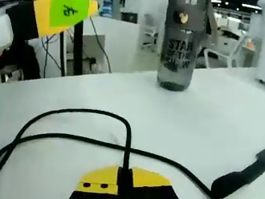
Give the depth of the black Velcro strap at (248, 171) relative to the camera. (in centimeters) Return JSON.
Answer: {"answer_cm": 14.3}
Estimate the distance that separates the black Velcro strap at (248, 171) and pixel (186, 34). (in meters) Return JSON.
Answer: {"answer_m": 0.228}
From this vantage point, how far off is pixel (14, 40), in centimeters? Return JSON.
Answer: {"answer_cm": 9.2}
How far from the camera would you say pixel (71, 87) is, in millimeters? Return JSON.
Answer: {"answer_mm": 285}
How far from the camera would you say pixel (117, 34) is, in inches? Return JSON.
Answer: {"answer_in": 70.3}
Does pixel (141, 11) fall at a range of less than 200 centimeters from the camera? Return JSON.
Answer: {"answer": false}
